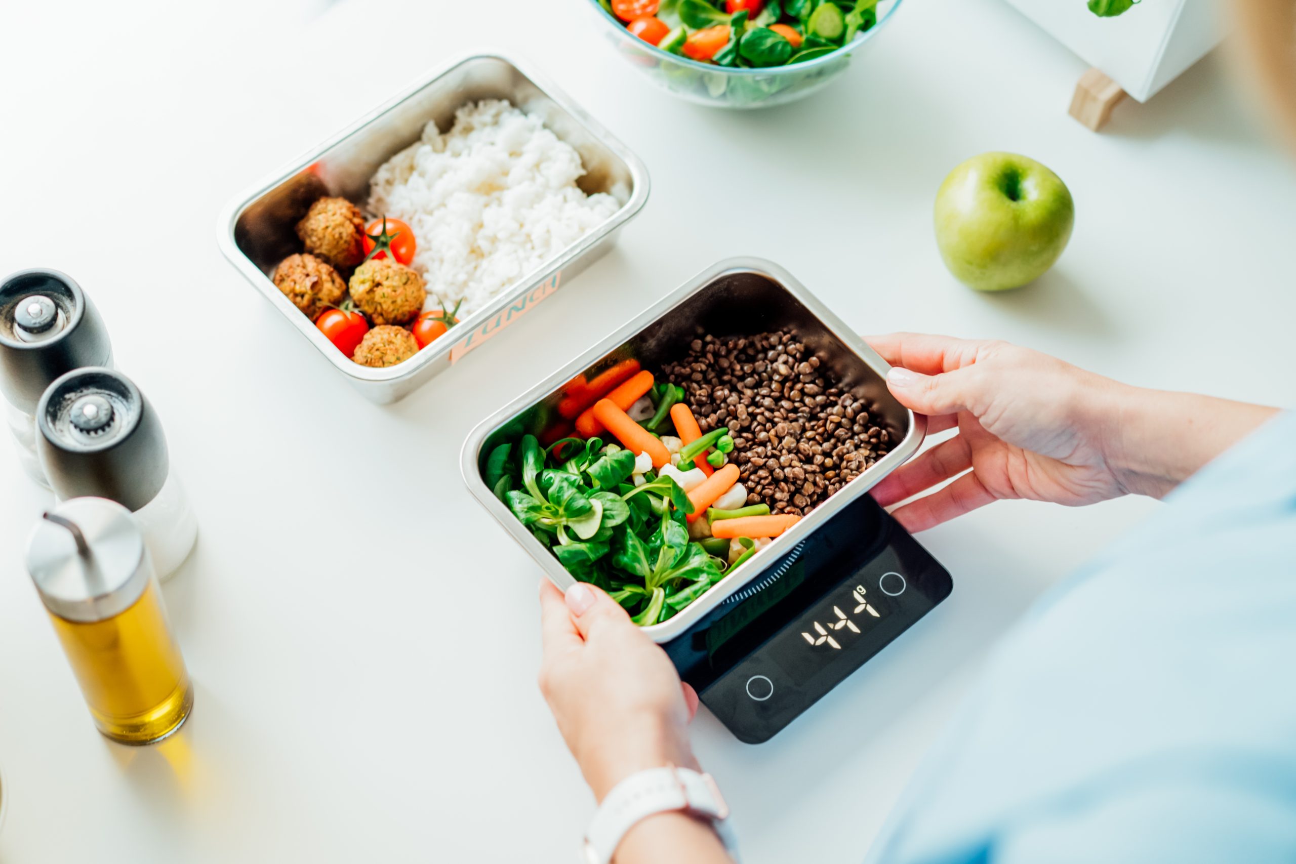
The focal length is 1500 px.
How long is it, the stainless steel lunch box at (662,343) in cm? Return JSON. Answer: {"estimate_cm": 21.8}
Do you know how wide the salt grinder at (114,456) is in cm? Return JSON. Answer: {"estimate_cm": 5.3}
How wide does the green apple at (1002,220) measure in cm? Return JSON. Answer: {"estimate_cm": 7.4}
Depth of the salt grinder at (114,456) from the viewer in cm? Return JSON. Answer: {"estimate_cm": 62.0}
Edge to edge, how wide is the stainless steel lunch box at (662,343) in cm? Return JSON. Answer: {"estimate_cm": 15.0}
